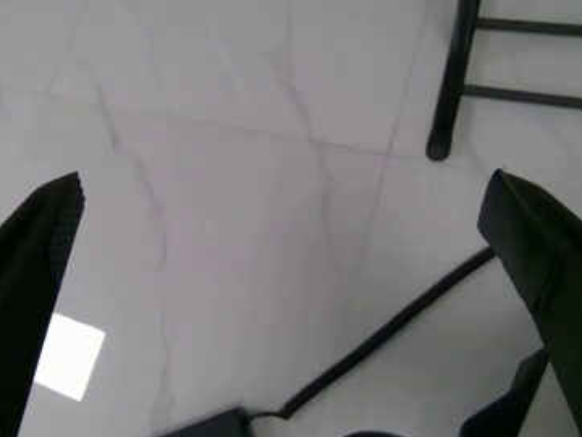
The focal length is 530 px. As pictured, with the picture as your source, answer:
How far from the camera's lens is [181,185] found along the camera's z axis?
1030 millimetres

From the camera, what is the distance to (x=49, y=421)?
940 millimetres

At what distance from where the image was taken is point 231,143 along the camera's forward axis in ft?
3.401

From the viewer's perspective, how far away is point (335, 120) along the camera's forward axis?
1012 millimetres

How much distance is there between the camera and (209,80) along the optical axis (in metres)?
1.087

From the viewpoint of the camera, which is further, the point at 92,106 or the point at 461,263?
the point at 92,106

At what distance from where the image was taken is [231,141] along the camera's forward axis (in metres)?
1.038

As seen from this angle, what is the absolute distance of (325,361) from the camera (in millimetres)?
893

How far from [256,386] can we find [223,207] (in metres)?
0.329

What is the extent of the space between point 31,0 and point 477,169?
3.669 ft

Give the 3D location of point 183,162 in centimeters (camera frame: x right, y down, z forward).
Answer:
(-22.0, -11.2, 104.3)

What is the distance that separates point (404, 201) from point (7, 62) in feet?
3.233

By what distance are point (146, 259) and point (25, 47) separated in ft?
2.127

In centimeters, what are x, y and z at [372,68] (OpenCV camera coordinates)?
(15.4, -28.9, 102.7)

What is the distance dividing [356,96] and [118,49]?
1.815 ft

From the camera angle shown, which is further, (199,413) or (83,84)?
(83,84)

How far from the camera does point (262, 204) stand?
99.1cm

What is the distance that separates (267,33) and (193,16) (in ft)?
0.604

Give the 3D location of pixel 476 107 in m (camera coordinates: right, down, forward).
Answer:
(0.327, -0.199, 0.971)

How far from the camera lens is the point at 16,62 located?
1.195 m
